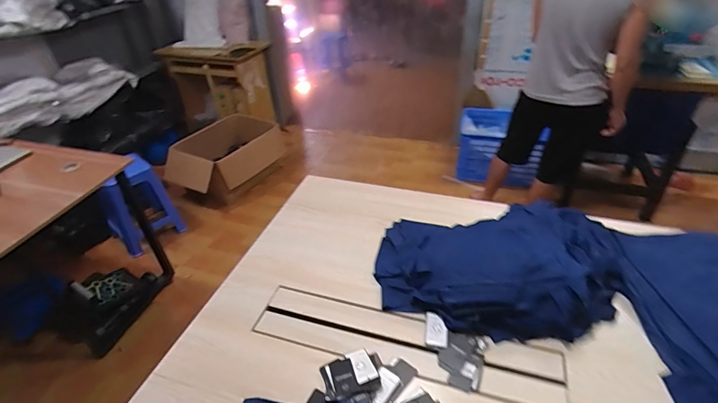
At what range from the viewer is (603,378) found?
2.621 ft

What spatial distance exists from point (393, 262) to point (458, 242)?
18.7cm

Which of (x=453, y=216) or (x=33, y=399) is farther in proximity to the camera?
(x=33, y=399)

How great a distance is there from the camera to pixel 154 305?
191.6 centimetres

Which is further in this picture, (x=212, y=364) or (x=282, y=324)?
(x=282, y=324)

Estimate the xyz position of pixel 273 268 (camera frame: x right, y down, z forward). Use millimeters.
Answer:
(-238, 186, 1088)

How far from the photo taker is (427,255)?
3.433 ft

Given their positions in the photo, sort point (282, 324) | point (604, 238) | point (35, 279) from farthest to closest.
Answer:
point (35, 279)
point (604, 238)
point (282, 324)

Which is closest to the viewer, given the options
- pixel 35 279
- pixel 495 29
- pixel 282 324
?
pixel 282 324

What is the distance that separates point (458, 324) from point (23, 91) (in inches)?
99.28

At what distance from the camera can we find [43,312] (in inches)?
74.89

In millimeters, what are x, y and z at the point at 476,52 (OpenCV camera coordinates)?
(749, -953, 2494)

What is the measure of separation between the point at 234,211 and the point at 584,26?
2.112 metres

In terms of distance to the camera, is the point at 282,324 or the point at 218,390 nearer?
the point at 218,390

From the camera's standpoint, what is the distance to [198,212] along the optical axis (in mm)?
2623

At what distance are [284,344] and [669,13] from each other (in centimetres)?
208.1

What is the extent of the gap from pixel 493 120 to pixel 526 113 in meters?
0.640

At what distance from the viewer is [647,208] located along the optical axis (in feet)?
7.449

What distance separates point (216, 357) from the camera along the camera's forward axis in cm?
87.5

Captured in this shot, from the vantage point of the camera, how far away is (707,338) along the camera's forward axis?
2.818 ft

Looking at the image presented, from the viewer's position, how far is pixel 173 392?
0.810m

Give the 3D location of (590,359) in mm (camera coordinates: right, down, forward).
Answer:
(494, 337, 832)

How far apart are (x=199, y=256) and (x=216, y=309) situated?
51.32 inches
